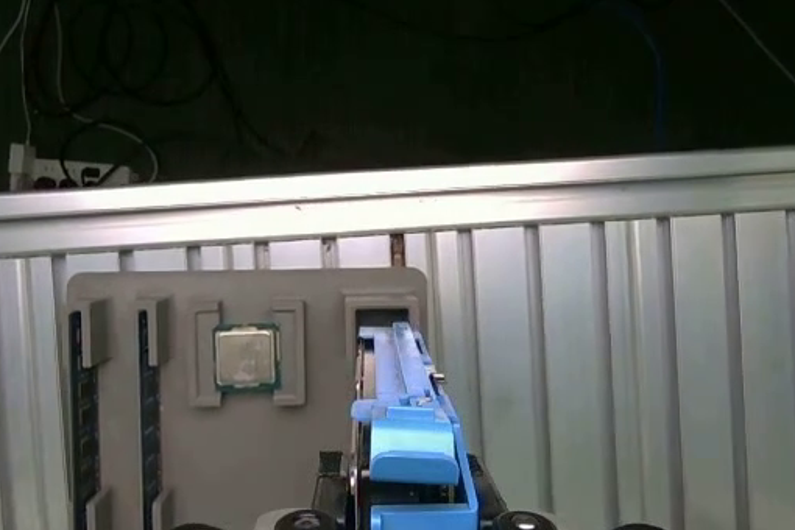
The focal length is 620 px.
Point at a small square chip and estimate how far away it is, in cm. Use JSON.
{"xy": [247, 349], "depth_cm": 34.4}
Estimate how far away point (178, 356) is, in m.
0.354
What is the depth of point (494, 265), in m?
0.366
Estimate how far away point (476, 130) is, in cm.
119.7
